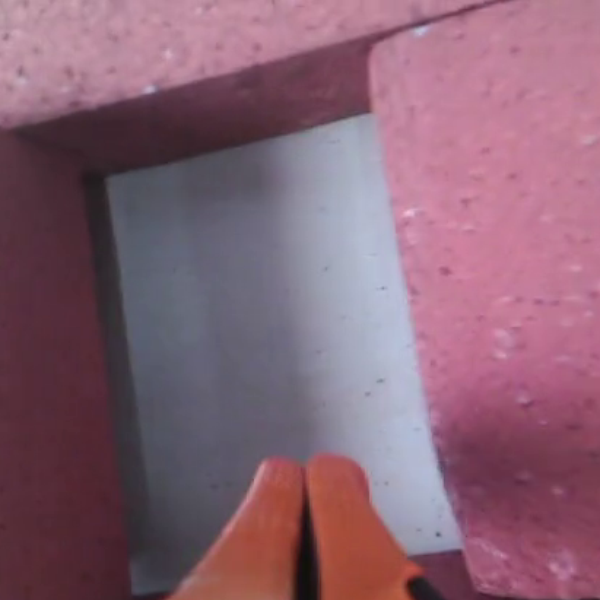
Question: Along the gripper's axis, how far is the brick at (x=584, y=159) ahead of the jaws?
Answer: Looks like 1.4 in.

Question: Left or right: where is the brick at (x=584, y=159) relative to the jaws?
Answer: For the brick at (x=584, y=159), it's right.

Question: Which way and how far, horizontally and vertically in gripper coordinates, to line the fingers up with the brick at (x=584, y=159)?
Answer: Move the gripper 2.1 in to the right and 2.1 in up.

